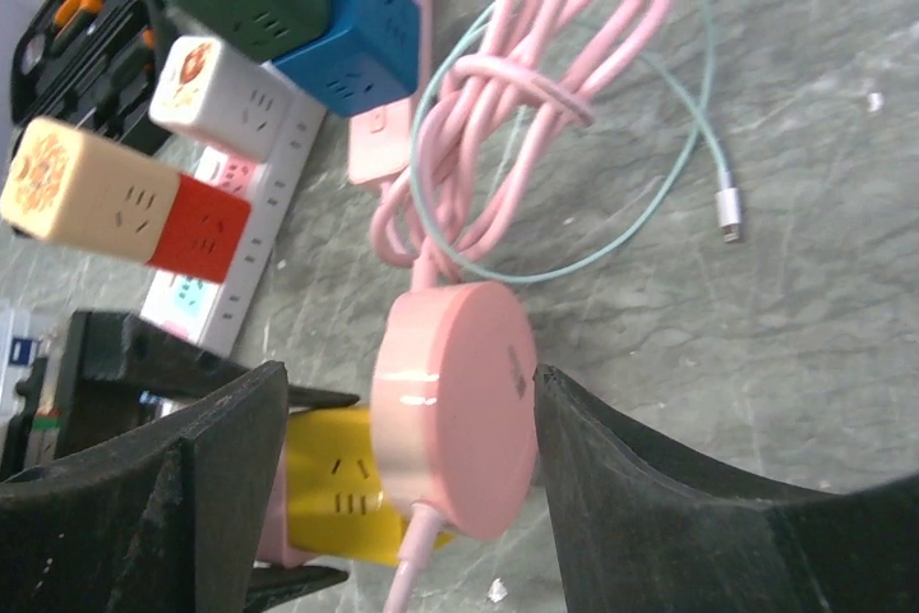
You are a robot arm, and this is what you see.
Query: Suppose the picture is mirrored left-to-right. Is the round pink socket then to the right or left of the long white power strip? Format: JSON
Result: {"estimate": "left"}
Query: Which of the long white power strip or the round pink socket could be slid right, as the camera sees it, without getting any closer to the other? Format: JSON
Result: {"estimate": "the round pink socket"}
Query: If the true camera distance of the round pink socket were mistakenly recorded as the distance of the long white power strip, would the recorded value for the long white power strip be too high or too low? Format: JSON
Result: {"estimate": "too low"}
